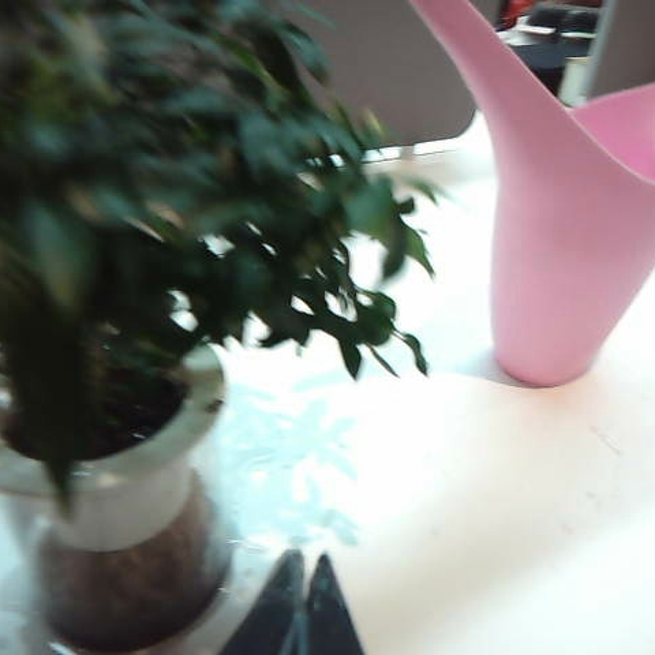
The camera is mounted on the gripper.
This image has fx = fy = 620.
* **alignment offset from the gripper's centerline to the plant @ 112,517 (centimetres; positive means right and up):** [-10.0, -11.8]
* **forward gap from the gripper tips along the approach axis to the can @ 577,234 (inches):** 12.0
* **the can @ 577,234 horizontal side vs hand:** right
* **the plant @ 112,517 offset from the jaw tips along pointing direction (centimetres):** 12.5
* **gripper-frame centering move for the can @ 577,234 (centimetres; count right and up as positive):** [13.7, -5.7]
